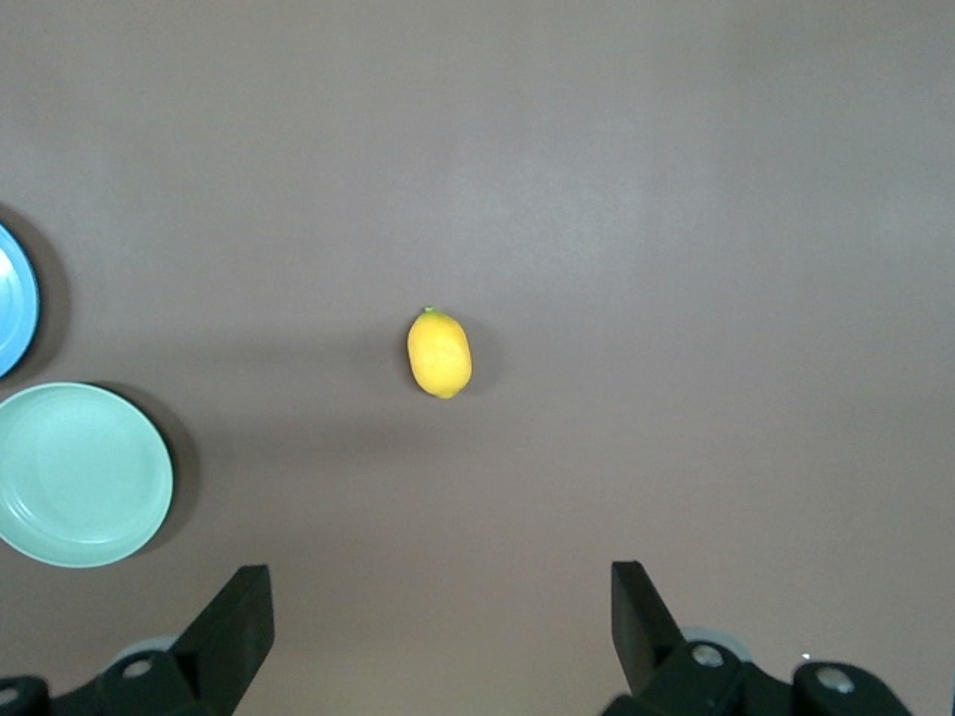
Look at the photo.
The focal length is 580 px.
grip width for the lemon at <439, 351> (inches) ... 2
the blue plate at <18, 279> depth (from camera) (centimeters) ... 56
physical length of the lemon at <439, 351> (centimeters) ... 9
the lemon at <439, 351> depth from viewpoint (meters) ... 0.55
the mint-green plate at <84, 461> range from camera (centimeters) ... 60
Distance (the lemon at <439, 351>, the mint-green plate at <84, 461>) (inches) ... 16
